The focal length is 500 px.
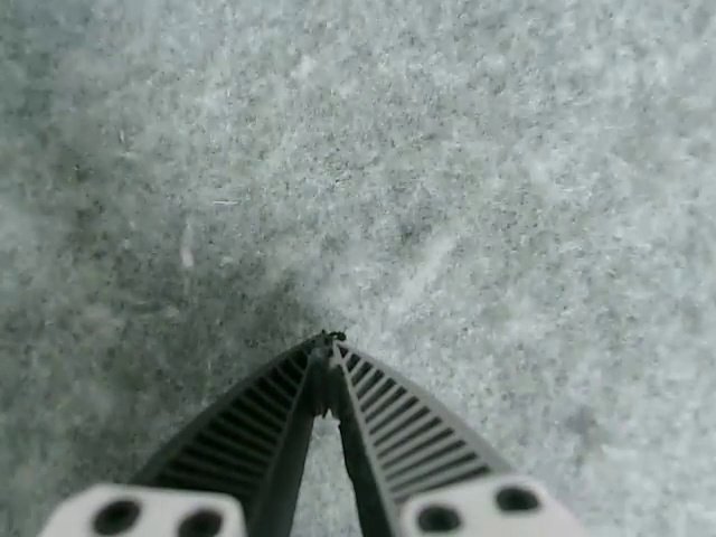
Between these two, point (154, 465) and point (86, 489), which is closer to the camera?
point (154, 465)

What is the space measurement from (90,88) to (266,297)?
0.074 metres

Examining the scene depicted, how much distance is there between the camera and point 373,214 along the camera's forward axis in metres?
0.136

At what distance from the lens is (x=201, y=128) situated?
13.7 cm

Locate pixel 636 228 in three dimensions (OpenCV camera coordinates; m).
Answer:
(0.074, -0.010, 0.135)

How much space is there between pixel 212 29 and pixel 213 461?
0.111m

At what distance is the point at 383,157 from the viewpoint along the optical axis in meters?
0.136

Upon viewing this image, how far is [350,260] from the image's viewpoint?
0.135m

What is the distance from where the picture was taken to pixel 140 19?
0.139 meters

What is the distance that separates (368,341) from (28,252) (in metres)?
0.094

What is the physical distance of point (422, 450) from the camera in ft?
0.283

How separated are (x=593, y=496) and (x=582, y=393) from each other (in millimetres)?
26

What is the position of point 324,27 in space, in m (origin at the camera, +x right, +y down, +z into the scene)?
(-0.009, -0.065, 0.138)

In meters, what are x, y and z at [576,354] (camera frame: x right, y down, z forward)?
(0.057, 0.023, 0.133)

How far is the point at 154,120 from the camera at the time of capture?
137mm

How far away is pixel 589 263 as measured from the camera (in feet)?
0.441

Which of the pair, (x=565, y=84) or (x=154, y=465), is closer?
(x=154, y=465)

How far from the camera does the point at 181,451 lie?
87 mm

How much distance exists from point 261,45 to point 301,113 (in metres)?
0.022

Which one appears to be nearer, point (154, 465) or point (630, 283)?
point (154, 465)
